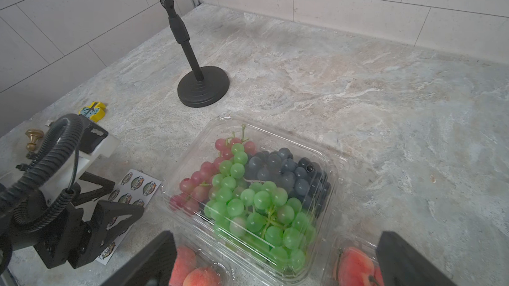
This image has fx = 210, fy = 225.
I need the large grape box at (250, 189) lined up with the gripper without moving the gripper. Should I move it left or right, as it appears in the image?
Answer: right
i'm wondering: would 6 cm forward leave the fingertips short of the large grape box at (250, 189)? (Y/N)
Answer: Y
